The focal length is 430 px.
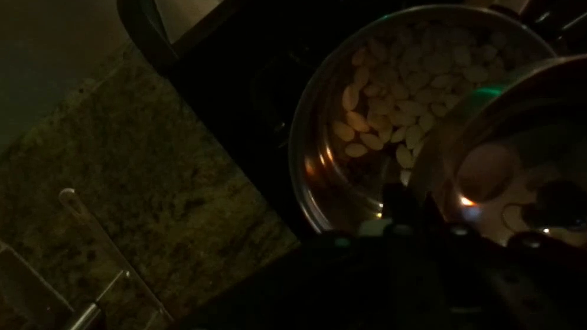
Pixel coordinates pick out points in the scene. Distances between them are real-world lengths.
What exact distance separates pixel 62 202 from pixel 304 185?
0.331 meters

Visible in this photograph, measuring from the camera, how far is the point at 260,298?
0.320 ft

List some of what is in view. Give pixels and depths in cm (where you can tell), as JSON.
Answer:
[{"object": "pot", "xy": [312, 173], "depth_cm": 30.8}, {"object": "bowl", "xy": [540, 143]}]

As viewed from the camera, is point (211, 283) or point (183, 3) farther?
point (211, 283)

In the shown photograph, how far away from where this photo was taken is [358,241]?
12.2 centimetres

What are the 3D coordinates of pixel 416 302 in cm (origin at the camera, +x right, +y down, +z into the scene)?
(2.5, 2.8, 8.7)

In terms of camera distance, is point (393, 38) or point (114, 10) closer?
point (393, 38)

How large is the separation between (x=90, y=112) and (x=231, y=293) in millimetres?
411

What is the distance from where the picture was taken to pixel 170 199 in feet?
1.568

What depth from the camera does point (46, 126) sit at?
1.535 ft

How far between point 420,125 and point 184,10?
23.4cm

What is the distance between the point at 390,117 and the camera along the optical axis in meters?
0.347

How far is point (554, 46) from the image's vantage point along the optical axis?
0.338 meters

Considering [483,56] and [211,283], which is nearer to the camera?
[483,56]

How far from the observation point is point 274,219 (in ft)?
1.540

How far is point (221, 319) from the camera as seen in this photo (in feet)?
0.299

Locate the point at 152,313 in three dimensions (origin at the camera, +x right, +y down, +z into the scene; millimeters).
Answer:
(-171, 180, 538)

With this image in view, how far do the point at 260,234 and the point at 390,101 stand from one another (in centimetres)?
22.0
